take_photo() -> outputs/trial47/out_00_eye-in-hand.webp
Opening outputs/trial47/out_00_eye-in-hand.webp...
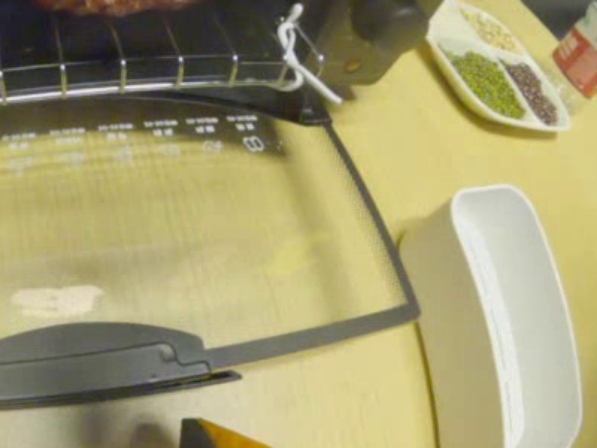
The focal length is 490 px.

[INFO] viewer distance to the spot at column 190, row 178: 8 inches
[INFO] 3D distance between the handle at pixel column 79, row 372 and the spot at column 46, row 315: 1 inch
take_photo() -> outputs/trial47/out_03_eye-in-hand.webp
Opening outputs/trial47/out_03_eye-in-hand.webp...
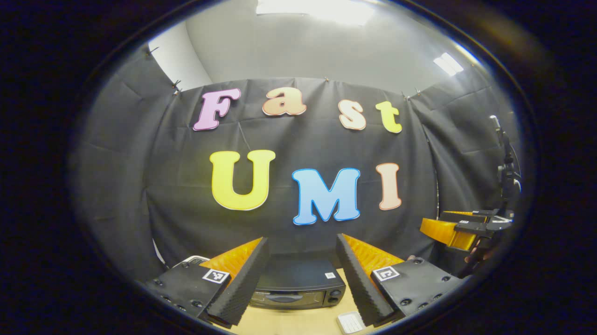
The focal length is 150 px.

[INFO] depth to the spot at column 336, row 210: 29 inches
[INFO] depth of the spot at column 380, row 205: 29 inches
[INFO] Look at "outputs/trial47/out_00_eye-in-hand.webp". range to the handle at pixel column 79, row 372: 6 inches
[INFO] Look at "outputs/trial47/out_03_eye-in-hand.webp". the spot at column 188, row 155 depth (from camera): 27 inches
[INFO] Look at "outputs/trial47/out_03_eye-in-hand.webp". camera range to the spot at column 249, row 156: 28 inches
